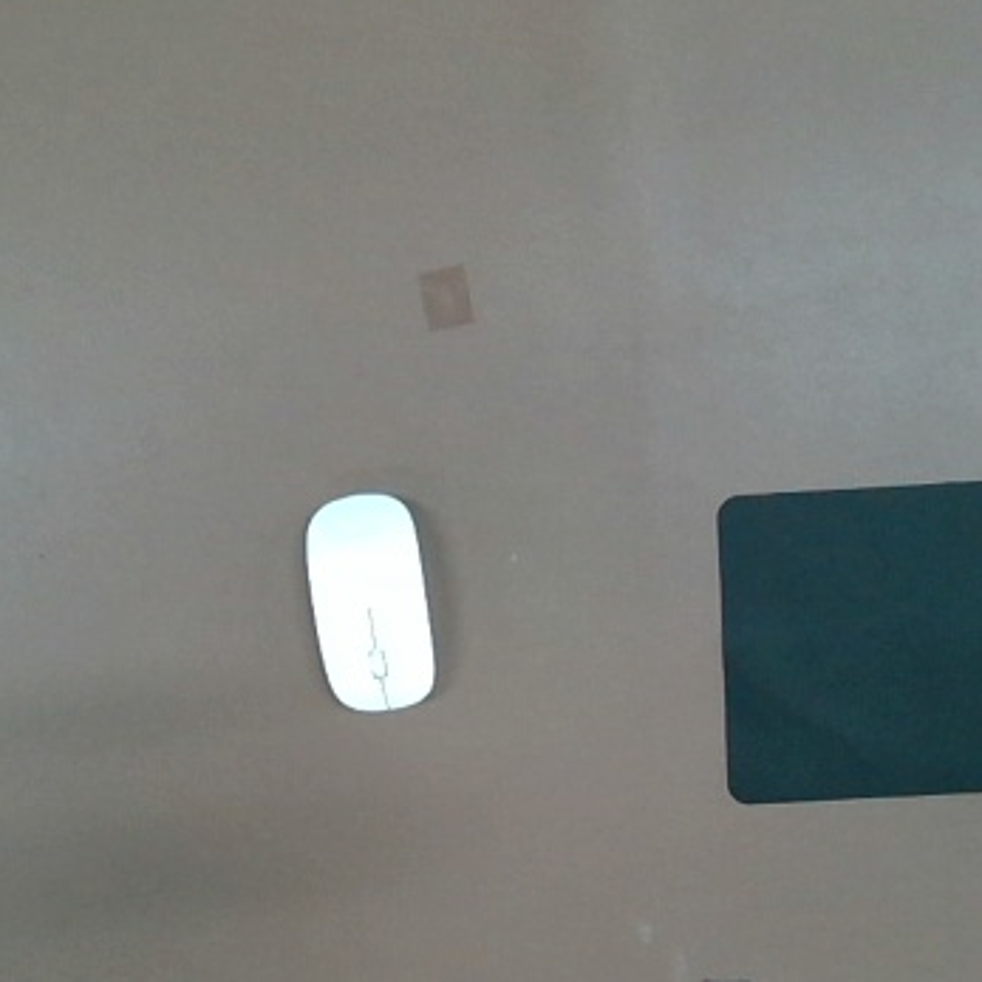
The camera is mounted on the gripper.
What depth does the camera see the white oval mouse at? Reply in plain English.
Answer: Close to 56.0 centimetres.
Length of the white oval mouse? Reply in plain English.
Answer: Probably 10.9 centimetres.
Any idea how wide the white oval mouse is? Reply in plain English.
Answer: Just about 5.7 centimetres.
